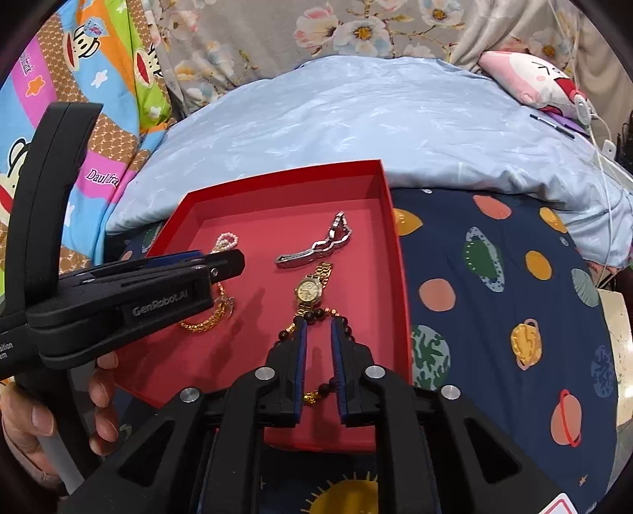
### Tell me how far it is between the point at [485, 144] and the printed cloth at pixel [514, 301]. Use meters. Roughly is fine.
Around 0.23 m.

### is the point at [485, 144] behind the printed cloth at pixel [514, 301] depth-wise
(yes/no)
Yes.

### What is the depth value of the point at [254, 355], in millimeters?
Around 176 mm.

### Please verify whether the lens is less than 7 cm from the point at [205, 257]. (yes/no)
No.

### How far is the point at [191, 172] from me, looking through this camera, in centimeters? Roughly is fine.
Around 35 cm.

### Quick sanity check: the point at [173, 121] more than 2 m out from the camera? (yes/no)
No.

